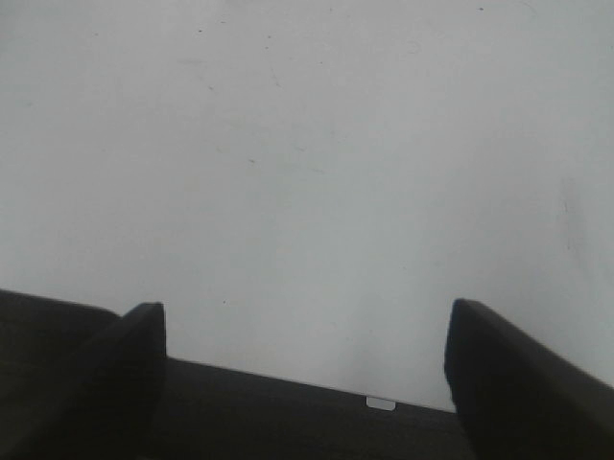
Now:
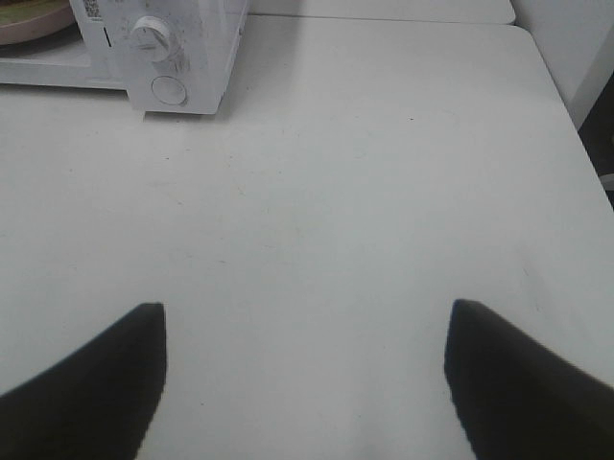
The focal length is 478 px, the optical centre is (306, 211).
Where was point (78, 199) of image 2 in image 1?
[106, 71]
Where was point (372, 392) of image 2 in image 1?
[387, 310]
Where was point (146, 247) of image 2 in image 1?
[176, 135]
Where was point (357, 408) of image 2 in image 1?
[371, 323]
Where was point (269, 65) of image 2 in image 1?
out of view
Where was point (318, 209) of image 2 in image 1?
[358, 112]
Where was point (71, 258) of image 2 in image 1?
[101, 138]
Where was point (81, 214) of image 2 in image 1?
[109, 88]
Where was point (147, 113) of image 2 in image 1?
out of view
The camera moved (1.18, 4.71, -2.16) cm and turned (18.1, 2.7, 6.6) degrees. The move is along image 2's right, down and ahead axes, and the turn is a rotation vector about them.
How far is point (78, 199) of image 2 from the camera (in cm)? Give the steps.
Match in image 1: (106, 71)
Lens distortion: small
Corrected for the turn = (106, 71) rotated by (-18.1, -2.7, -6.6) degrees = (80, 249)
Shift in y = 249 - 199 = 50 px
Pixels from centre = 249 - 211 = 38 px
Depth = (focal length * move down - pixels from centre * move ahead) / shift = (478 * 4.71 - 38 * (-2.16)) / 50 = (2251.38 - (-82.08)) / 50 = 2333.46 / 50 = 46.7 cm
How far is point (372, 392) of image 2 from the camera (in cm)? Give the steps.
Match in image 1: (387, 310)
Lens distortion: small
Corrected for the turn = (387, 310) rotated by (-18.1, -2.7, -6.6) degrees = (394, 472)
Shift in y = 472 - 392 = 80 px
Pixels from centre = 472 - 211 = 261 px
Depth = (focal length * move down - pixels from centre * move ahead) / shift = (478 * 4.71 - 261 * (-2.16)) / 80 = (2251.38 - (-563.76)) / 80 = 2815.14 / 80 = 35.2 cm
